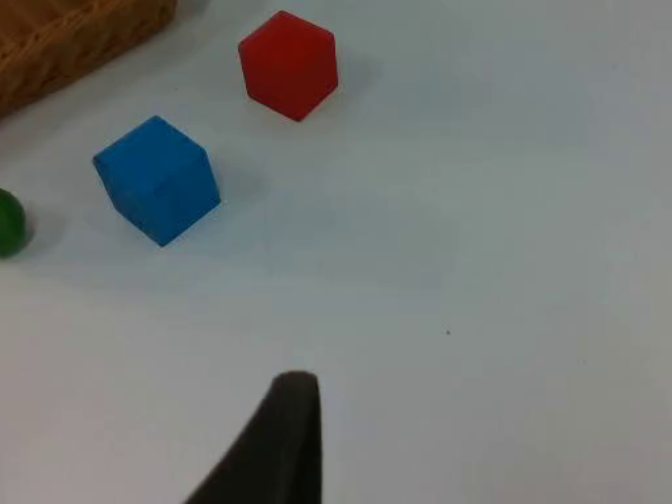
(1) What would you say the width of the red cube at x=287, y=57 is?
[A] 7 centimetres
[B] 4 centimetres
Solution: A
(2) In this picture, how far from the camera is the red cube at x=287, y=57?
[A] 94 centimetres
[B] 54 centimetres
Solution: B
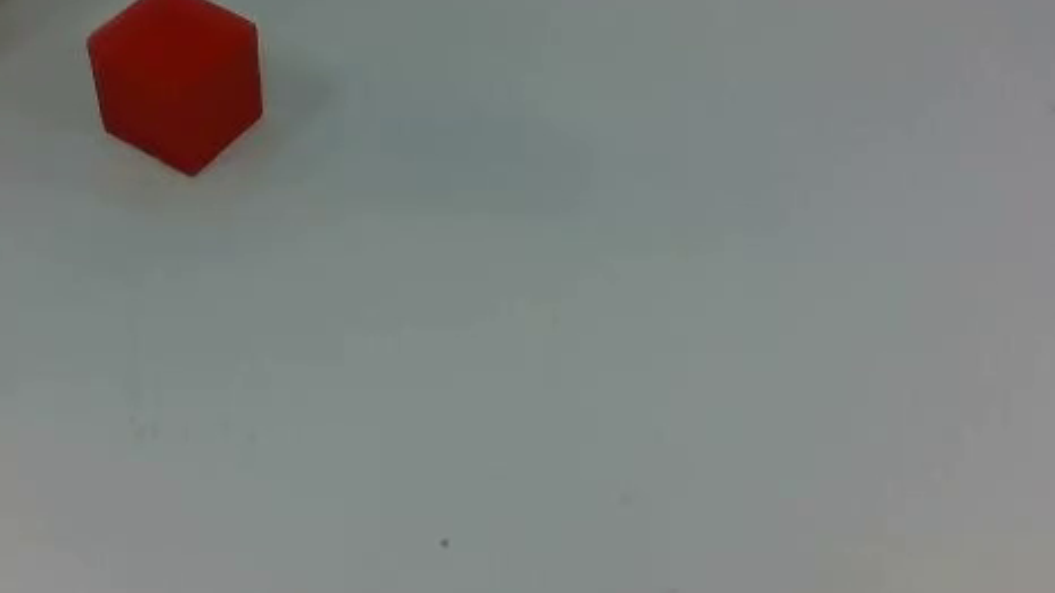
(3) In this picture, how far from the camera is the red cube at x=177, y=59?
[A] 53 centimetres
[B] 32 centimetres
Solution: A
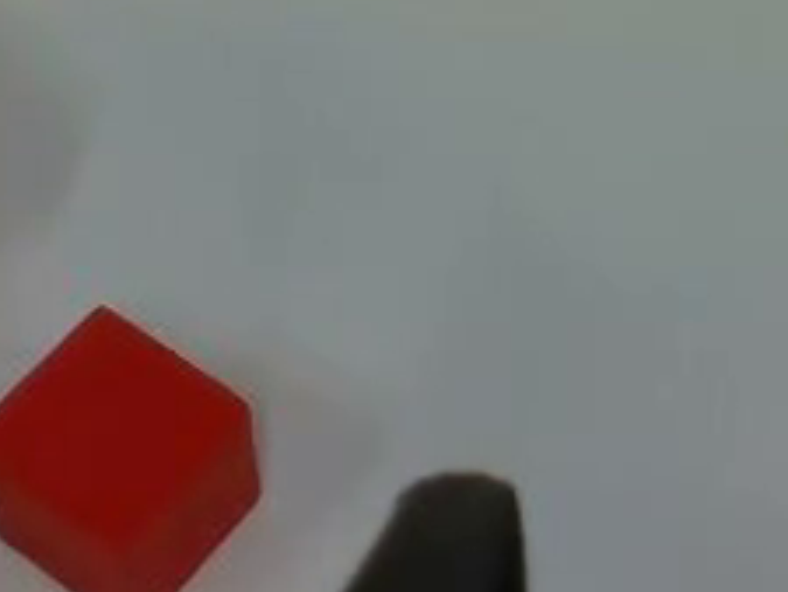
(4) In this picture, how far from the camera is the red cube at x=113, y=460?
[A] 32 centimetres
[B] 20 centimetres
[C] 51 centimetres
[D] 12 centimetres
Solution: C
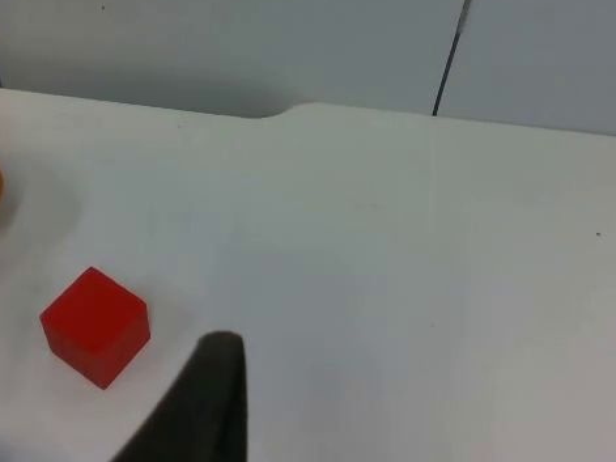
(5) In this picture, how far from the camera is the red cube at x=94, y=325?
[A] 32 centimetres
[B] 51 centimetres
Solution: B
